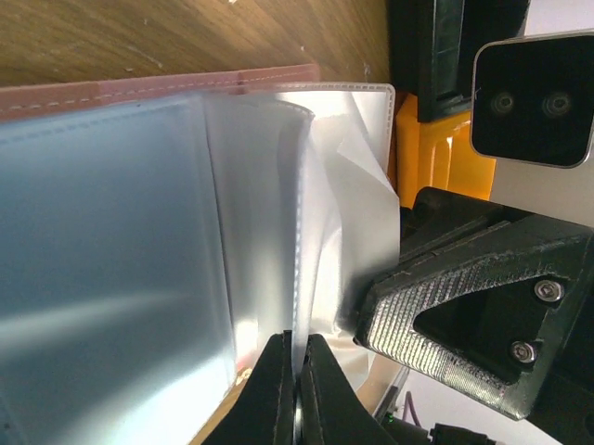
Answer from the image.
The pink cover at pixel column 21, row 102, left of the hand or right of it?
left

